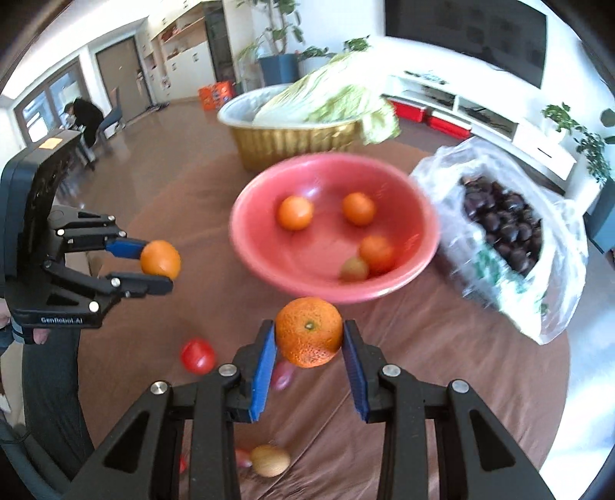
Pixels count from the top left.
How far does the red tomato at pixel x=198, y=356 sit from the surface at x=419, y=366? Use centimetres. Answer: 18.6 centimetres
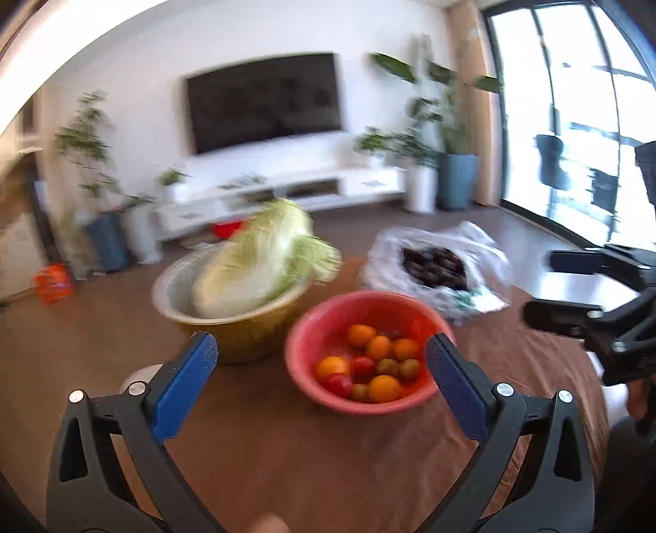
How far does the brown-clothed table at pixel x=287, y=459 sit from the surface at x=389, y=83? Use centimetres. Answer: 255.9 centimetres
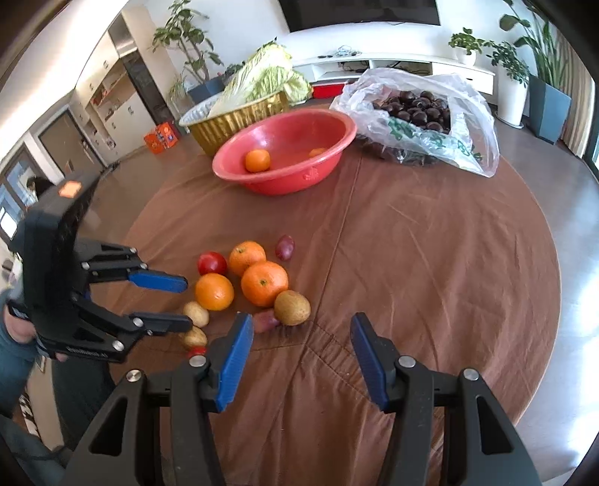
How far does the napa cabbage at pixel x=262, y=79 sit from the brown kiwi-like fruit at pixel x=292, y=307? Use centimetres. Answer: 36.1 centimetres
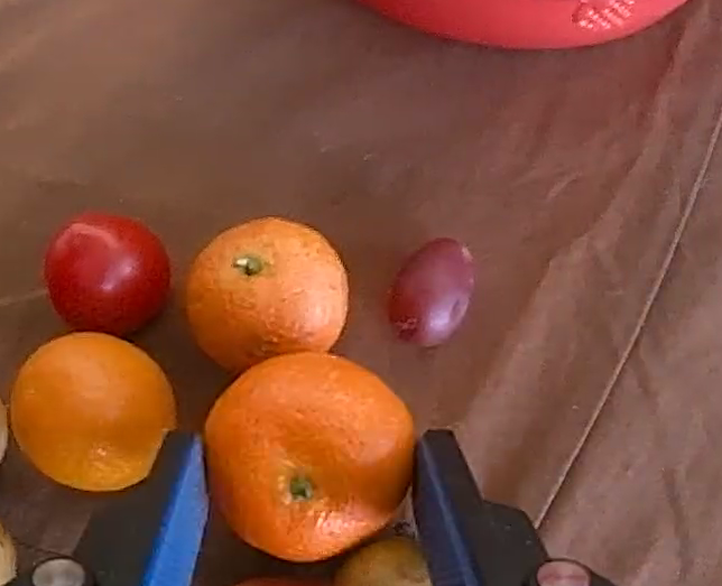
How far does the orange at pixel x=307, y=455 sit from the tomato at pixel x=108, y=272? Use centimetres. Answer: 6.6 centimetres
